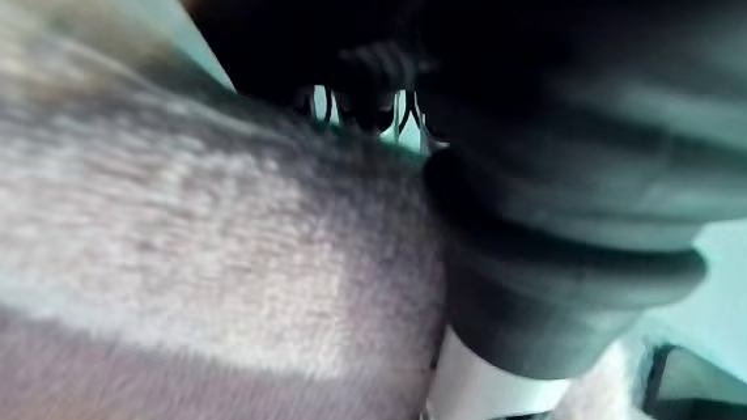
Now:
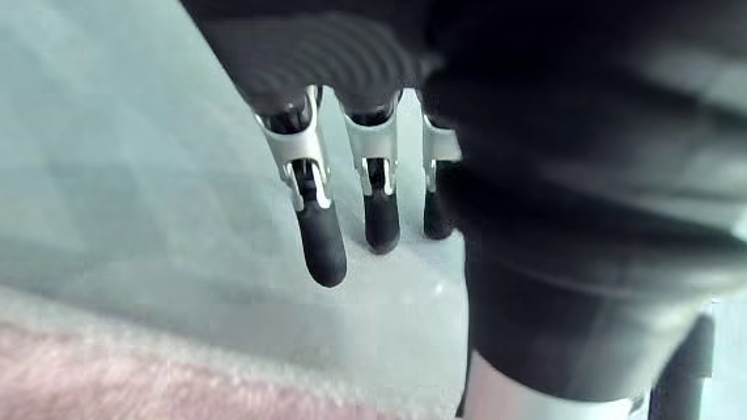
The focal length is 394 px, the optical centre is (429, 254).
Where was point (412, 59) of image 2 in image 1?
on the gripper
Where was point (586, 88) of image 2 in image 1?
on the gripper
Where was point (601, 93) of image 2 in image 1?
on the gripper
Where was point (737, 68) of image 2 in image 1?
on the gripper
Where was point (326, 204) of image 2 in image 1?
hidden
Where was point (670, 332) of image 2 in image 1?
on the gripper
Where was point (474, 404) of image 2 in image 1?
moved
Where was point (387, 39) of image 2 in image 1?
on the gripper
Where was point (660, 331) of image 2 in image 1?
on the gripper
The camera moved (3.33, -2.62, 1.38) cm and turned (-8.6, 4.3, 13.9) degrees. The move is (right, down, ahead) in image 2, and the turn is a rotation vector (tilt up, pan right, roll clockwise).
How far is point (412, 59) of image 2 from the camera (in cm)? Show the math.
Same point in image 1: it moves with the camera, so can't triangulate
Estimated depth ≈ 6.2 cm
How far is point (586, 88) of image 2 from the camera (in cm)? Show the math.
Same point in image 1: it moves with the camera, so can't triangulate
Estimated depth ≈ 4.4 cm
